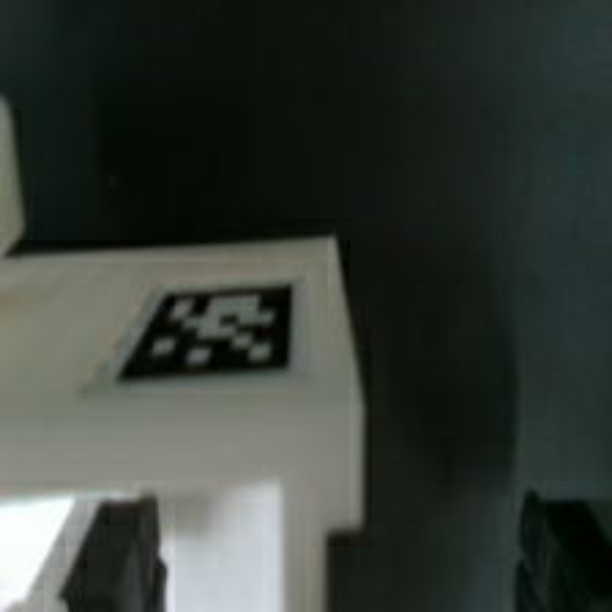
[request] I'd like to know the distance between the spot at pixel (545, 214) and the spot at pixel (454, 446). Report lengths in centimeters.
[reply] 3.2 centimeters
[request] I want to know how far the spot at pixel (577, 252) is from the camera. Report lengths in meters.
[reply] 0.086 meters
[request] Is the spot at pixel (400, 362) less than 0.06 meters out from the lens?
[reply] Nope
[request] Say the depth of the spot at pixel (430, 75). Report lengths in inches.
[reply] 3.2 inches
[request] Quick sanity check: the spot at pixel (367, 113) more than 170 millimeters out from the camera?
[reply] Nope
